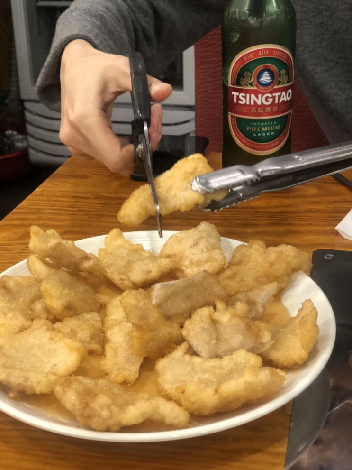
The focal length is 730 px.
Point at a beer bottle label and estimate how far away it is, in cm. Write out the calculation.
Position in the image: (260, 98)
Endpoints: (257, 154), (264, 44)
Apparent size = √((264 − 257)² + (154 − 44)²) = 110 px
True size ≈ 11.5 cm
Distance from the camera = focal length × true size / apparent size = 730 × 11.5 / 110 = 76.3 cm
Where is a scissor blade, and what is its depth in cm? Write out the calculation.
Position in the image: (150, 175)
Endpoints: (144, 123), (161, 237)
Apparent size = √((161 − 144)² + (237 − 123)²) = 115 px
True size ≈ 10.4 cm
Distance from the camera = focal length × true size / apparent size = 730 × 10.4 / 115 = 66.0 cm
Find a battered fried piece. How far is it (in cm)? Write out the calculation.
Position in the image: (114, 405)
Endpoints: (55, 393), (188, 418)
Apparent size = √((188 − 55)² + (418 − 393)²) = 135 px
True size ≈ 9.0 cm
Distance from the camera = focal length × true size / apparent size = 730 × 9.0 / 135 = 48.7 cm
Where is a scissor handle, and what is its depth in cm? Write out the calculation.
Position in the image: (139, 91)
Endpoints: (136, 52), (142, 133)
Apparent size = √((142 − 136)² + (133 − 52)²) = 81 px
True size ≈ 7.4 cm
Distance from the camera = focal length × true size / apparent size = 730 × 7.4 / 81 = 66.7 cm
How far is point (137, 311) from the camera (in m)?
0.54
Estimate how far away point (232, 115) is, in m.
0.78
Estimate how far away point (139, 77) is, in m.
0.67
